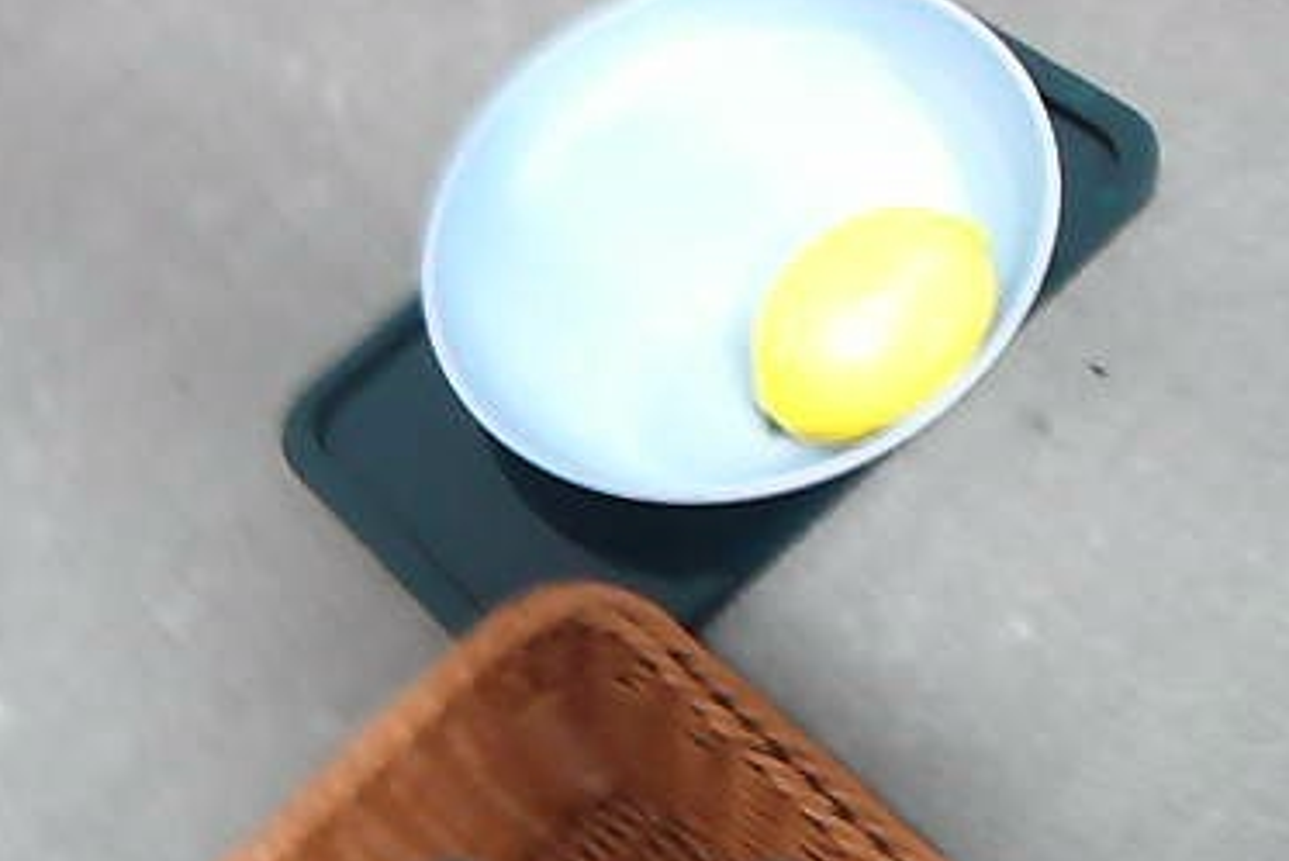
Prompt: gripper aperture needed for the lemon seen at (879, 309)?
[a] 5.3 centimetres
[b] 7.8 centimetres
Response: [b] 7.8 centimetres

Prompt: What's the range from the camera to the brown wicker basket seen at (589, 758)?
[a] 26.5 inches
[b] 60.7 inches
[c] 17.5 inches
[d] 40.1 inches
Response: [c] 17.5 inches

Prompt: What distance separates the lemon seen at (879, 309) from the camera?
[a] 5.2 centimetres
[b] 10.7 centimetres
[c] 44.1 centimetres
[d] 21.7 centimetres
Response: [c] 44.1 centimetres

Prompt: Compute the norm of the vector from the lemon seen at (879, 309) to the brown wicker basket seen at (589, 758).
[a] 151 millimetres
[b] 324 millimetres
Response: [a] 151 millimetres

